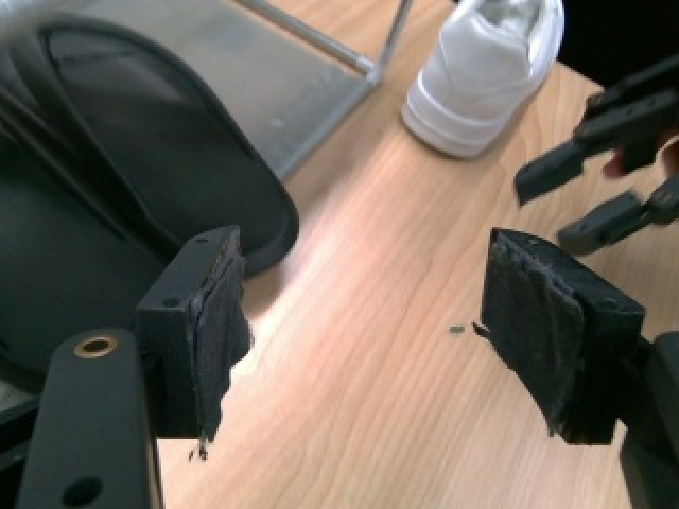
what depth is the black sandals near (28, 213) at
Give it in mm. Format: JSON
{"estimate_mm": 239}
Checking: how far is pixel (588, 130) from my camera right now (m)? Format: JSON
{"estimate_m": 0.254}
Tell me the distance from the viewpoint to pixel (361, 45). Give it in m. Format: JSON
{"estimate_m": 0.444}
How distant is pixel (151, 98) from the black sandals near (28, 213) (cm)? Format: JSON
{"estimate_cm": 11.1}
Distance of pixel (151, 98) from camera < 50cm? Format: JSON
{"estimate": true}
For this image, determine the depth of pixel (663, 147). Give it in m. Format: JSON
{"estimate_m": 0.278}
